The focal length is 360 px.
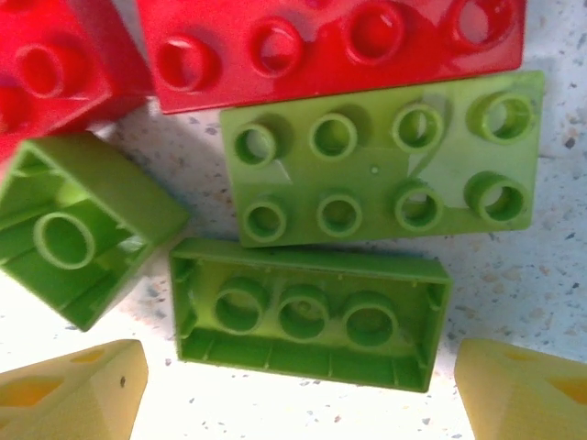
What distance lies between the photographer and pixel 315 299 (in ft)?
0.276

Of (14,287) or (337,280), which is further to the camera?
(14,287)

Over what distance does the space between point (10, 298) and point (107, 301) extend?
0.180 ft

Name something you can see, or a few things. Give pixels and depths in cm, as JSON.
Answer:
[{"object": "studs-up green brick", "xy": [380, 169], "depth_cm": 7.5}, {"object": "upside-down green brick", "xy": [307, 312], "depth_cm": 9.1}, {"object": "small green brick", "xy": [83, 230], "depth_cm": 7.8}, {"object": "red brick", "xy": [329, 46], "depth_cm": 6.1}]

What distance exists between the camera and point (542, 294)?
0.089 meters

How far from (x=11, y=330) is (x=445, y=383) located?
13.7 cm

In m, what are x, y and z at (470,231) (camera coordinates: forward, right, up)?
(0.075, 0.037, -0.002)

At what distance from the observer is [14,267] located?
0.278 feet

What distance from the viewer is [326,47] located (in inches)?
2.40

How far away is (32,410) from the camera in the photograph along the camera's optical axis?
5.9cm

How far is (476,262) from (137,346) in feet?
0.285

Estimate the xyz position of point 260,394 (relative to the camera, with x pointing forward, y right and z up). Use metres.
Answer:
(0.112, -0.011, -0.054)

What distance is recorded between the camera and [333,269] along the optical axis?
0.265 feet

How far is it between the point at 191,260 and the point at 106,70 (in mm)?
45

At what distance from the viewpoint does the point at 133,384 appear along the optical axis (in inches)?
3.43

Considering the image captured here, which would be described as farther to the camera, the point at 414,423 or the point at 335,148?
the point at 414,423

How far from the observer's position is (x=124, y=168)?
84 mm

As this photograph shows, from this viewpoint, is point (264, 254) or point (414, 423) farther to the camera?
point (414, 423)
